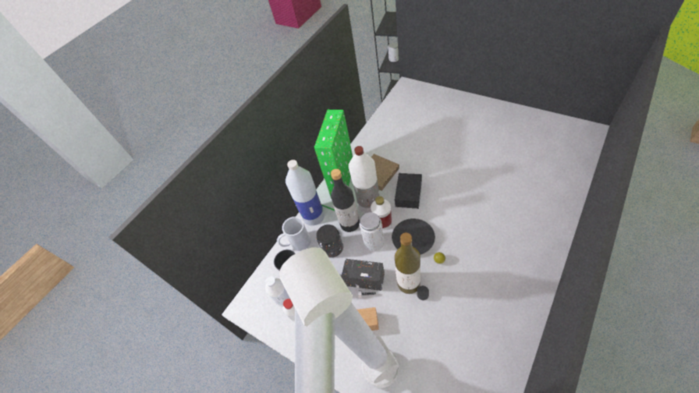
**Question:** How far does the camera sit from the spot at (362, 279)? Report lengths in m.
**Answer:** 1.22

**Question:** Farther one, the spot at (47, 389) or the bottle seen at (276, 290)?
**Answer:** spot at (47, 389)

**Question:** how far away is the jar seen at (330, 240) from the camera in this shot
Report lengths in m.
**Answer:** 1.29

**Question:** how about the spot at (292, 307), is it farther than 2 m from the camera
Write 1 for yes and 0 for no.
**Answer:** 0

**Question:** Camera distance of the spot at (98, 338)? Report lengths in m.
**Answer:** 2.13

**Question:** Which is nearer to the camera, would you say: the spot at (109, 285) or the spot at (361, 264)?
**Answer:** spot at (361, 264)

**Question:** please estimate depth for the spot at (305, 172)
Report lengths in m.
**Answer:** 1.28

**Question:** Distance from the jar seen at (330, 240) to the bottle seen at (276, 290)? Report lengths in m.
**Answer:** 0.24

